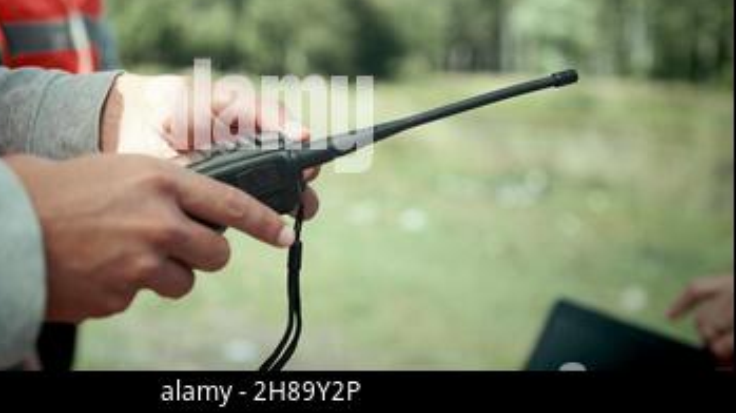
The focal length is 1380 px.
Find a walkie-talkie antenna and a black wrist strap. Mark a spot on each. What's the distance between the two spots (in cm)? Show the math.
Walkie-talkie antenna: pixel (418, 119), depth ≈ 77.6 cm
Black wrist strap: pixel (294, 302), depth ≈ 83.1 cm
Difference in the image plane ≈ 13.0 cm
Depth difference = 83.1 - 77.6 = 5.5 cm
Straight-line distance = sqrt(difference in the image plane^2 + depth difference^2) = sqrt(13.0^2 + 5.5^2) = 14.1 cm
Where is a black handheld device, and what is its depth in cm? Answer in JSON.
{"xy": [292, 159], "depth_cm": 76.2}
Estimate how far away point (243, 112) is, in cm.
82.4
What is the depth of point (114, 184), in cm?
70.3
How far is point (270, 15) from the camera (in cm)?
100.5
